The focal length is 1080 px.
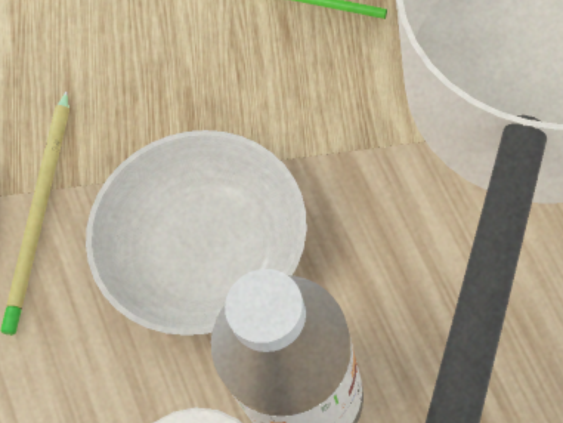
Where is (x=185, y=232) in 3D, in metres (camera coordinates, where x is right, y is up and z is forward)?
(-0.052, -0.012, 0.609)

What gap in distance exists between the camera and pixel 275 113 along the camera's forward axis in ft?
2.086

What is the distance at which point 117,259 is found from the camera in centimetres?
59.6

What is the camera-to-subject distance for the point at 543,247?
58.3 cm

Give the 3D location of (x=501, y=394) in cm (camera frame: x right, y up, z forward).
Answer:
(11.5, -9.6, 55.5)

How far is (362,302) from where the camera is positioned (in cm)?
58.4

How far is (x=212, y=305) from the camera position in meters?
0.588

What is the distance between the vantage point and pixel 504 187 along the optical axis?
49.0 cm

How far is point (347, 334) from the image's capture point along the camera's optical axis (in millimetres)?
464

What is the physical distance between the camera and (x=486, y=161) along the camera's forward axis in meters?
0.566

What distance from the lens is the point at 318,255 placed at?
598 millimetres
